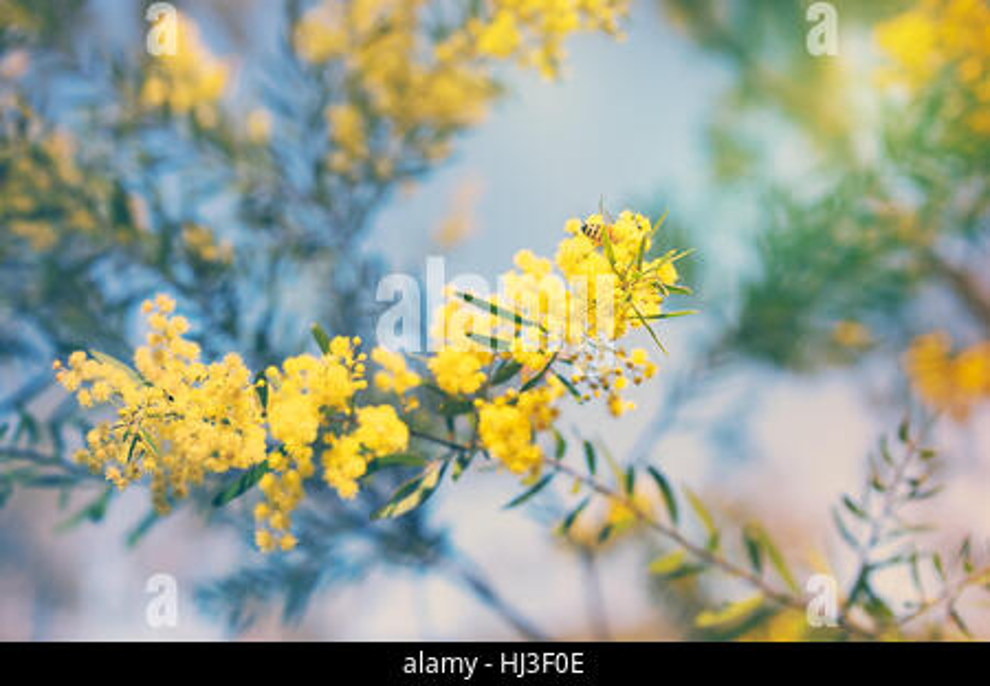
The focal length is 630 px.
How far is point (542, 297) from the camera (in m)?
0.26
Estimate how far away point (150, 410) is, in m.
0.26
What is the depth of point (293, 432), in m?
0.26
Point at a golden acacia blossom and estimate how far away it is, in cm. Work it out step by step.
Pixel: (333, 383)
Edges: (82, 458), (676, 286)
Size in pixels = sqrt((676 - 82)^2 + (458 - 286)^2) = 618 px
Physical size: about 26.3 cm
Distance from the camera = focal length * physical size / size in pixels = 630 * 26.3 / 618 = 26.8 cm
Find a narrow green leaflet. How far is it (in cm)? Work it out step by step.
Pixel: (496, 308)
Edges: (454, 293), (540, 328)
Size in pixels = sqrt((540 - 454)^2 + (328 - 293)^2) = 93 px
Physical size: about 3.8 cm
Distance from the camera = focal length * physical size / size in pixels = 630 * 3.8 / 93 = 25.7 cm
